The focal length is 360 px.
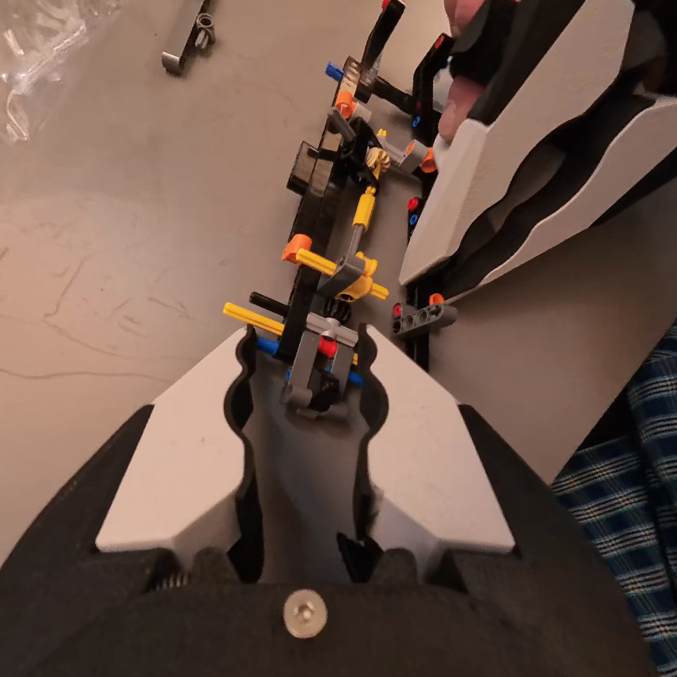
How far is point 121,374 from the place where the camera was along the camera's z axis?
133mm

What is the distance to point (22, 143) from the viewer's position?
5.66 inches

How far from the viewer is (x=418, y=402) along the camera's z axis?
0.10 m

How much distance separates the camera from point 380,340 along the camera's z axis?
122 millimetres

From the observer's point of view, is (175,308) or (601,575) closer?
(601,575)

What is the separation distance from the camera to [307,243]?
14.2 centimetres

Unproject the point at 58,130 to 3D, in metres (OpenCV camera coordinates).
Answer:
(-0.121, -0.089, 0.150)

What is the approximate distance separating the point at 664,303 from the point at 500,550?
0.24 metres

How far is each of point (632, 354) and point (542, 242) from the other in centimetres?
10.7

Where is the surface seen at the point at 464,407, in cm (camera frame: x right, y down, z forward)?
(3.2, 1.8, 9.4)

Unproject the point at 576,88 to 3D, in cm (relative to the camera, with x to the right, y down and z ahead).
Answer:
(7.3, -7.6, 12.5)

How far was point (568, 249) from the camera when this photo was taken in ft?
0.71

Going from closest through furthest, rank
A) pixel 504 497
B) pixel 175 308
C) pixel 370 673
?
pixel 370 673 < pixel 504 497 < pixel 175 308

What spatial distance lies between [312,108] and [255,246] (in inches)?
3.25

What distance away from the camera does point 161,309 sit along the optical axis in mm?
144

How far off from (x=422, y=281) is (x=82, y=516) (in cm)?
14.9

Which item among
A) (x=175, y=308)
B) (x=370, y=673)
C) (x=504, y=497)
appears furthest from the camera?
(x=175, y=308)

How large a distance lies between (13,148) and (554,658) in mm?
225

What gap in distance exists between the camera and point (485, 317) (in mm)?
189

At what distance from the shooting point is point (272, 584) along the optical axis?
0.428 feet

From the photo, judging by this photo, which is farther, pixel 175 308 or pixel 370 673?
pixel 175 308

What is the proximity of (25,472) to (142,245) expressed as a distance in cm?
9.8
